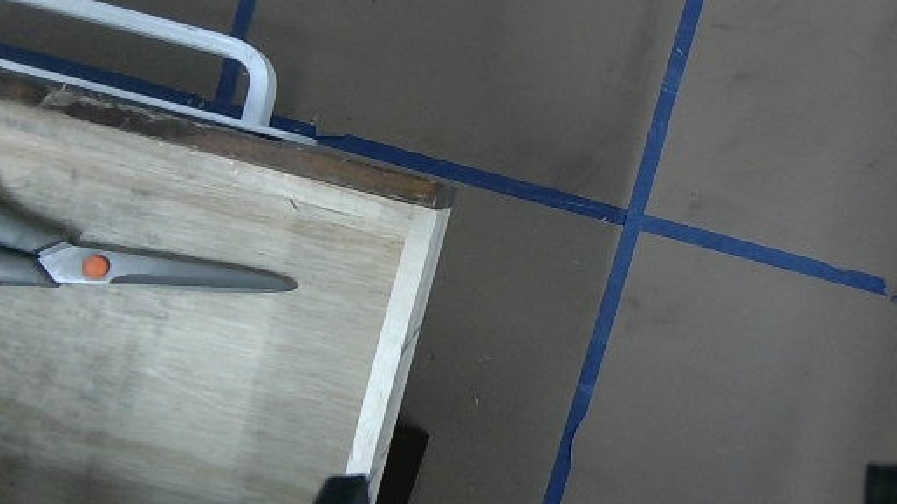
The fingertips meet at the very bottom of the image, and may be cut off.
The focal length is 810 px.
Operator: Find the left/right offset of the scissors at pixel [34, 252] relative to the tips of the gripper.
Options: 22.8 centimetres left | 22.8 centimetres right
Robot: 22.8 centimetres left
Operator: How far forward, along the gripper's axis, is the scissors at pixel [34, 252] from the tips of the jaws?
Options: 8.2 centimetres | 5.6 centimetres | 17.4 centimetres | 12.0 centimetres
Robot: 17.4 centimetres
